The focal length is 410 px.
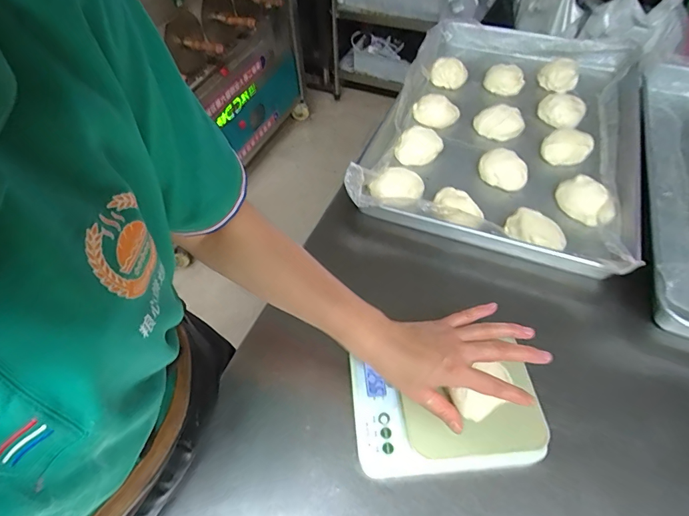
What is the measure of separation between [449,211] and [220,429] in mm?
398

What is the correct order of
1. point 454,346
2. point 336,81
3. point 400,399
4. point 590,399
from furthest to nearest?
point 336,81 > point 590,399 > point 400,399 > point 454,346

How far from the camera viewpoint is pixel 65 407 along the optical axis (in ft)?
0.617

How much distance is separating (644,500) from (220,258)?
49.5 centimetres

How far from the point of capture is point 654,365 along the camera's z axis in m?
0.531

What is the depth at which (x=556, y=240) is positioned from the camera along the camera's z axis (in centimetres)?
55.9

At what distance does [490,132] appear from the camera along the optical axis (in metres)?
0.724

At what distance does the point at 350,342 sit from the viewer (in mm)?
402

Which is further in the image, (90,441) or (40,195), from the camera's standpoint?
(90,441)

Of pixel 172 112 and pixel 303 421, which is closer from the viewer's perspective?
pixel 172 112

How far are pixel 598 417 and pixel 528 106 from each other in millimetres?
554

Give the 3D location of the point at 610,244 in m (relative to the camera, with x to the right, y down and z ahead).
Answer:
(0.340, -0.017, 0.528)

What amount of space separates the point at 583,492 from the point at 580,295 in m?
0.255

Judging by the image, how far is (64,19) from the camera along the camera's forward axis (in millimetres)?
175

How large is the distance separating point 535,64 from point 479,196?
38.0 centimetres

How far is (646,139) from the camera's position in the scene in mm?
757

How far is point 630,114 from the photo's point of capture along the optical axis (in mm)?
783

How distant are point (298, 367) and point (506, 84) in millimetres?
671

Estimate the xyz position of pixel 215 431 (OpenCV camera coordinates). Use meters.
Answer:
(-0.144, 0.194, 0.453)

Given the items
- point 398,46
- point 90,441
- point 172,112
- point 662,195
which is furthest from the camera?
point 398,46

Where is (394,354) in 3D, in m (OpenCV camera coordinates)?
(0.047, 0.092, 0.390)

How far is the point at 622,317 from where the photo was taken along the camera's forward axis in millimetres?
543

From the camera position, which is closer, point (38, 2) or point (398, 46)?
point (38, 2)
